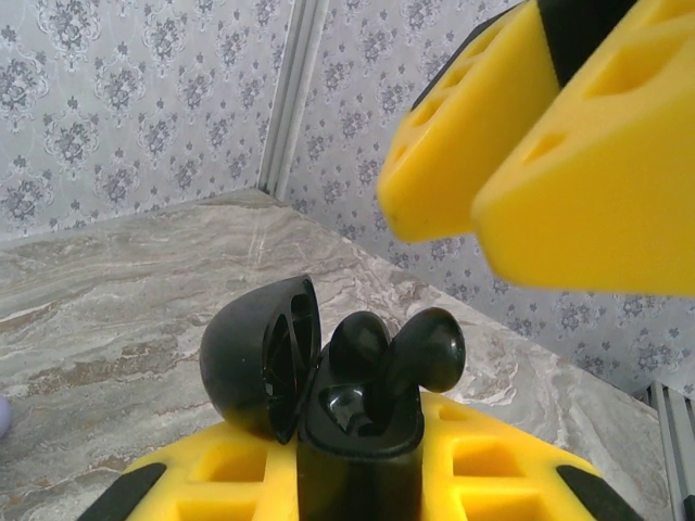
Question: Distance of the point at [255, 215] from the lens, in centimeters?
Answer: 70 centimeters

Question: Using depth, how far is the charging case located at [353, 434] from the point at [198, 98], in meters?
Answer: 0.67 meters

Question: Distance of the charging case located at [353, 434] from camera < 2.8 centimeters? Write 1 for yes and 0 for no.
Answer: 0

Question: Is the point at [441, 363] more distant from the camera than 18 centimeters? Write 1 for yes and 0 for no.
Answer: 0

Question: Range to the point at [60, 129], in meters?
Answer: 0.49 meters

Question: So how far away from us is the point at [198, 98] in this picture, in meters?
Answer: 0.63 meters

